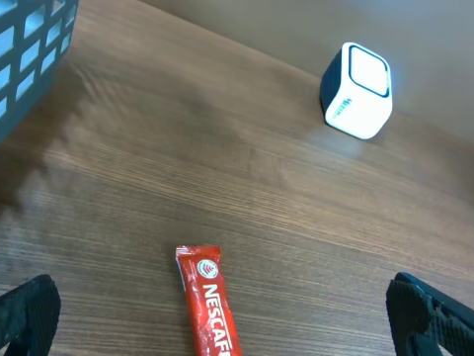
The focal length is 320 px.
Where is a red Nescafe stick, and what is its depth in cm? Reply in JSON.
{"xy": [208, 303], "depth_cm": 20.2}
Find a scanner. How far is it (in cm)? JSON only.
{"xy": [357, 89], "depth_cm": 44.1}
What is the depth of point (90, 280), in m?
0.195
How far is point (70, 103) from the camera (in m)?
0.290
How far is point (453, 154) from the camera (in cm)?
61.1
